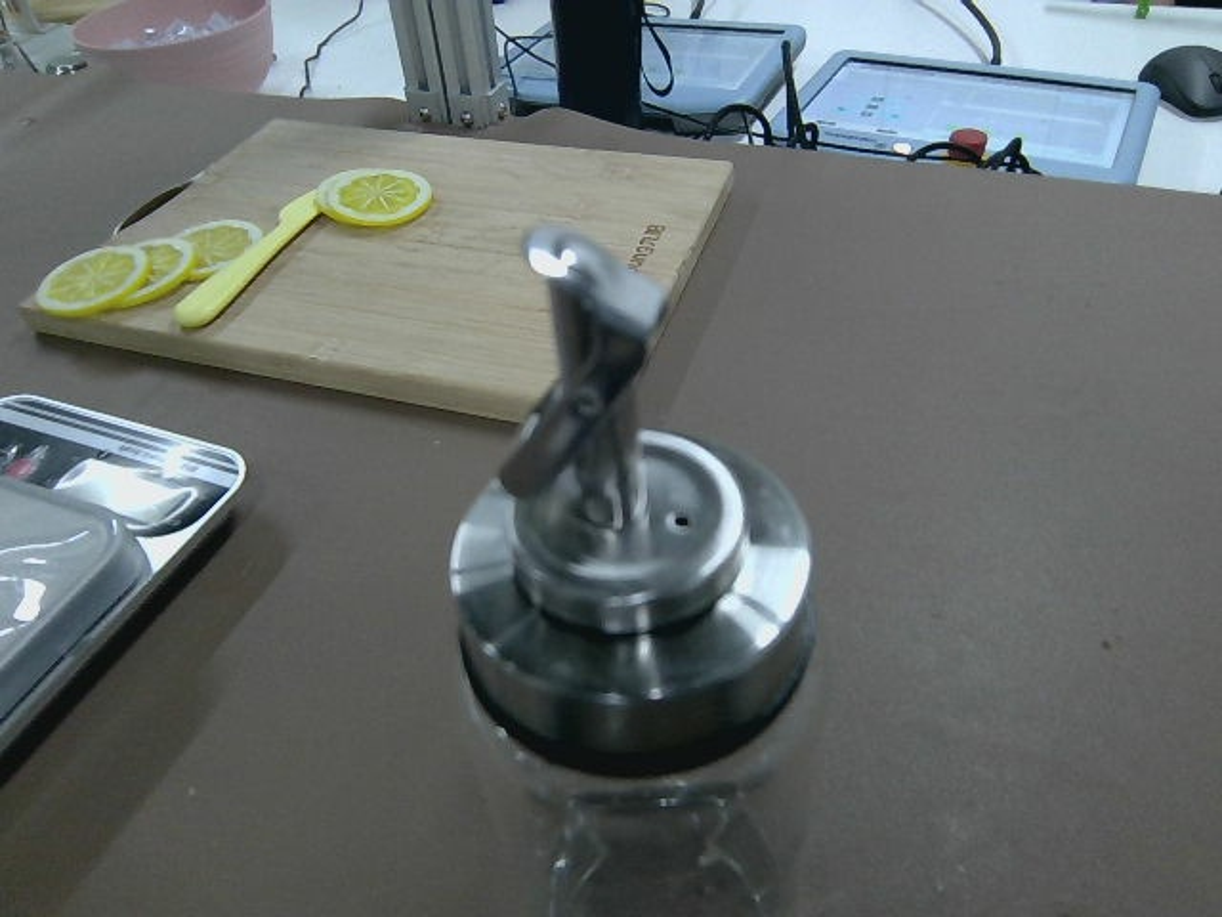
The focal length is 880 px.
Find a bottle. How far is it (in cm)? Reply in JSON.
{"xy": [631, 562], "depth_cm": 11.3}
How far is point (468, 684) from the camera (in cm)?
12.9
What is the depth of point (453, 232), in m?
0.49
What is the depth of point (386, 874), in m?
0.25
